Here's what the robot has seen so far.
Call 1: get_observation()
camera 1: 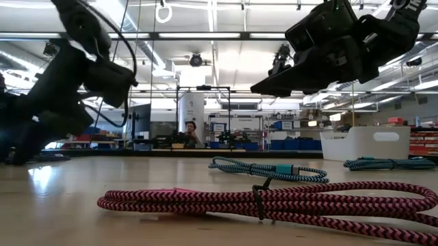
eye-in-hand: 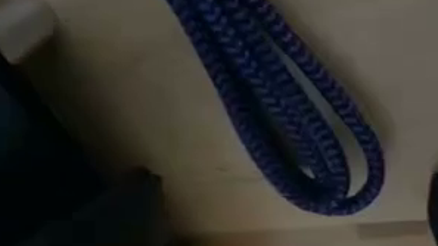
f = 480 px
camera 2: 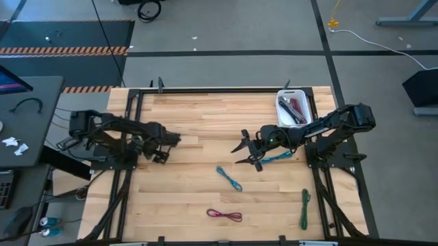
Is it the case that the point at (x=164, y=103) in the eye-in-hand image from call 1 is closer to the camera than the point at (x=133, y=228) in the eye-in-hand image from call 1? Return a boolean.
False
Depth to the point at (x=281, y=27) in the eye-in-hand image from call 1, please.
3.2 in
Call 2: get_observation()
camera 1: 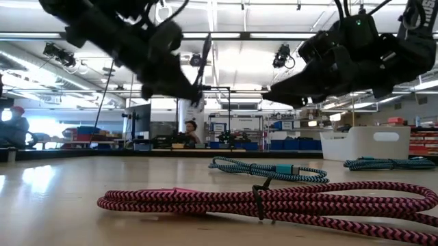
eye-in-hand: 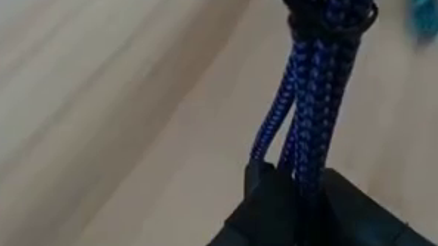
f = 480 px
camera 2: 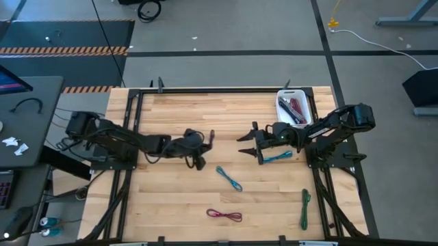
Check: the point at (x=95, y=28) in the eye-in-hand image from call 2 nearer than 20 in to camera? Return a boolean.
True
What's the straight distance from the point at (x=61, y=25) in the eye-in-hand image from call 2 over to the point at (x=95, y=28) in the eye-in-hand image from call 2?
0.8 in
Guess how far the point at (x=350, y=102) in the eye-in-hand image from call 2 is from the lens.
11.2 in
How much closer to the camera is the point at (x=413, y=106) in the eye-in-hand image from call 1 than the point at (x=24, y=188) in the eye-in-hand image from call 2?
5.9 in
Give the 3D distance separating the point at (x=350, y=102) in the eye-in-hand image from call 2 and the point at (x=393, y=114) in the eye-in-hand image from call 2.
1.1 in
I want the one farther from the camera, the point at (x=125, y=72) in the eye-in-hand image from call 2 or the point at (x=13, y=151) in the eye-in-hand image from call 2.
The point at (x=125, y=72) in the eye-in-hand image from call 2
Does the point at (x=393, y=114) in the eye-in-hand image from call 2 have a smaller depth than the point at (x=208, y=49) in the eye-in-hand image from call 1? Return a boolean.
False
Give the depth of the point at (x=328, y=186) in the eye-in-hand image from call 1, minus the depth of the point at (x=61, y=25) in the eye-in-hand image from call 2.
-7.9 in
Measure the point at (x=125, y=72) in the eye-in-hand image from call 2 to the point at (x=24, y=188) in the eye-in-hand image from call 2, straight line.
3.4 in
